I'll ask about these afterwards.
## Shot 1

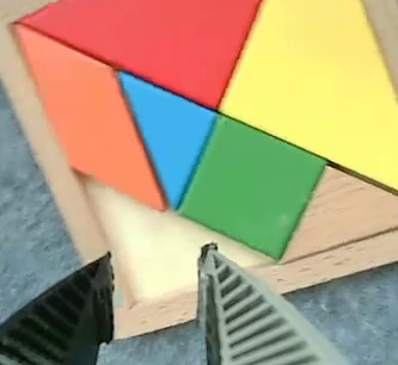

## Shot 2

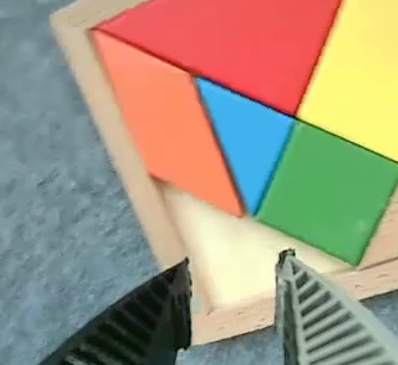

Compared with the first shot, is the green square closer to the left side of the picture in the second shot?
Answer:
no
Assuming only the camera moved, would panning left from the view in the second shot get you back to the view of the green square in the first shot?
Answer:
no
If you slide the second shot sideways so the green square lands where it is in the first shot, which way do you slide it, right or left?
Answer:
left
